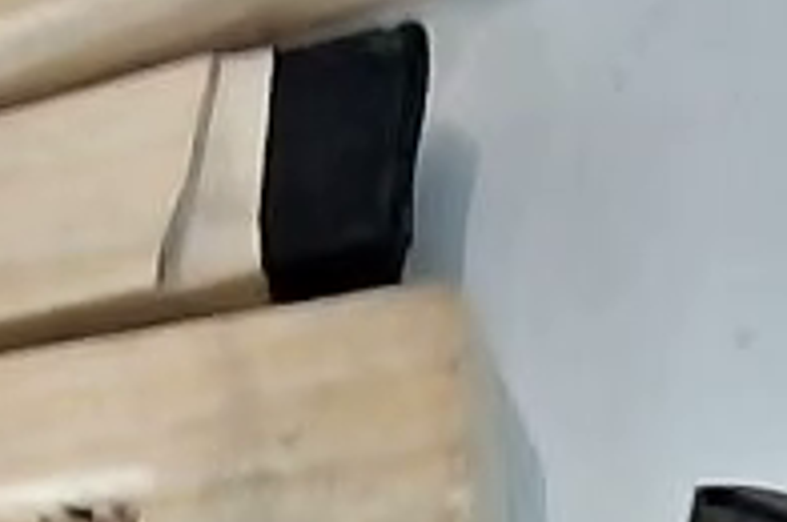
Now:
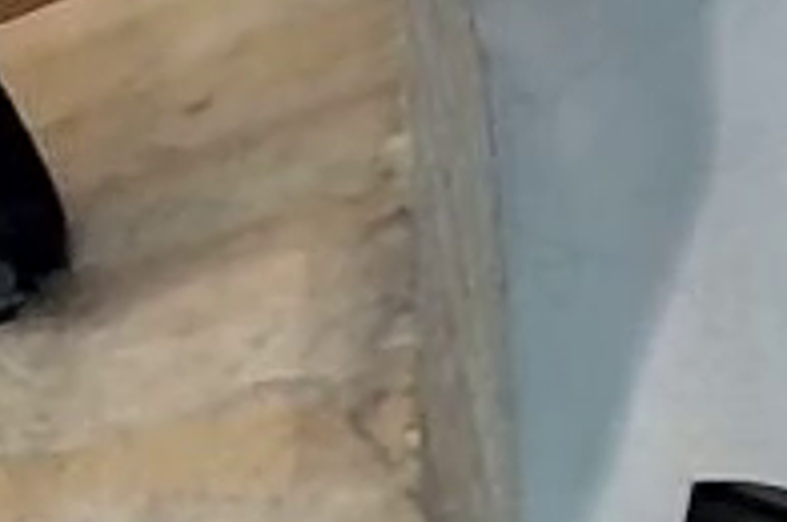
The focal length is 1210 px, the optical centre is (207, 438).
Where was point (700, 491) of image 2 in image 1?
on the gripper
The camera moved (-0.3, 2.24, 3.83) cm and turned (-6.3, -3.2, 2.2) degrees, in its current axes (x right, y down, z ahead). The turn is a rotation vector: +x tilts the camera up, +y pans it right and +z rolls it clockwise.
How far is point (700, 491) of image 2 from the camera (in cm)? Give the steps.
Match in image 1: it moves with the camera, so can't triangulate
Depth by eye ≈ 9.1 cm
